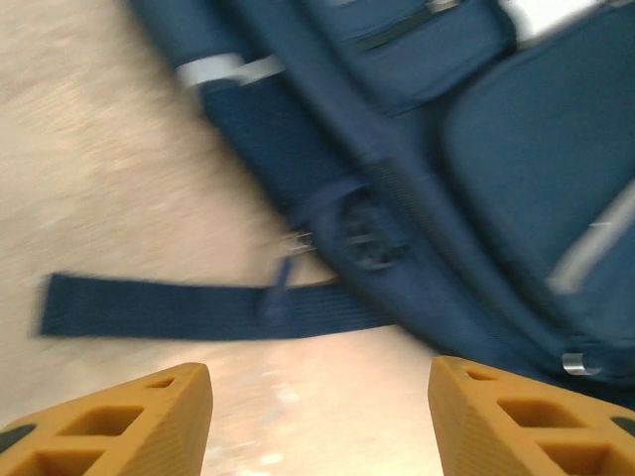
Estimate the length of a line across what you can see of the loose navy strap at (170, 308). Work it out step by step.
True size ~ 14.6 cm
Endpoints: (42, 305), (381, 313)
Apparent size = sqrt((381 - 42)**2 + (313 - 305)**2) = 339 px
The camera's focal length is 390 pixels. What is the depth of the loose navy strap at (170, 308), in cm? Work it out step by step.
Depth = focal length * true size / apparent size = 390 * 14.6 / 339 = 16.8 cm
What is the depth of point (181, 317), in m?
0.164
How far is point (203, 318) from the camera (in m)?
0.167
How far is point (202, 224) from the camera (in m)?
0.181
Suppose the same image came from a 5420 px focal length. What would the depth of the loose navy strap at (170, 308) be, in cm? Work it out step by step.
Depth = focal length * true size / apparent size = 5420 * 14.6 / 339 = 233.4 cm
